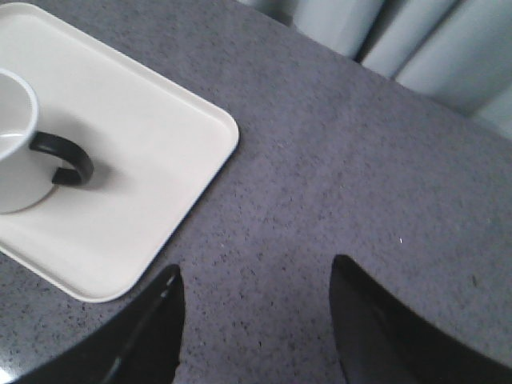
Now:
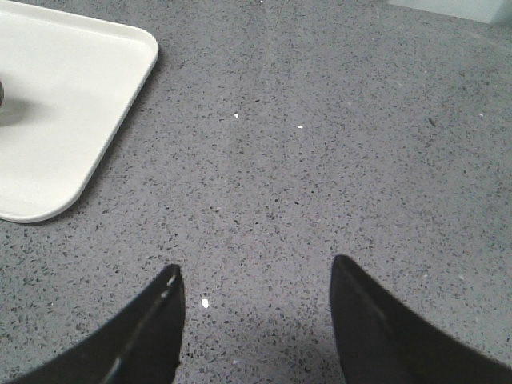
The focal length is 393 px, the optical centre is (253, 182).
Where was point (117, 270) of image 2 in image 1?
hidden
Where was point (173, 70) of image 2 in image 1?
[246, 159]
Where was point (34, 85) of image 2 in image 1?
[121, 148]
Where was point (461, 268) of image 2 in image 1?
out of view
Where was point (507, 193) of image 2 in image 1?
out of view
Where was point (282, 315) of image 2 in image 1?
out of view
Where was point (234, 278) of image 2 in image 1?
out of view
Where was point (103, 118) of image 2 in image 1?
[172, 201]
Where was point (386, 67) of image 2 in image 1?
[450, 208]
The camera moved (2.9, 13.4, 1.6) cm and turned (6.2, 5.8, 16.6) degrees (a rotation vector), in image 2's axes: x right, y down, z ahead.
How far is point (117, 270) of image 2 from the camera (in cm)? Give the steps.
In image 1: hidden, so can't triangulate
Depth ~ 25.6 cm
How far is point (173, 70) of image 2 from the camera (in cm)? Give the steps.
In image 1: (246, 159)
Lens distortion: small
With the camera's turn undone = (246, 159) rotated by (-6.2, -5.8, -16.6) degrees = (206, 210)
Parallax in y = 210 - 70 = 140 px
Pixels from centre = 210 - 182 = 28 px
Depth = (focal length * move down - pixels from centre * move ahead) / parallax = (393 * 13.4 - 28 * 1.6) / 140 = (5266.2 - 44.8) / 140 = 5221.4 / 140 = 37.3 cm
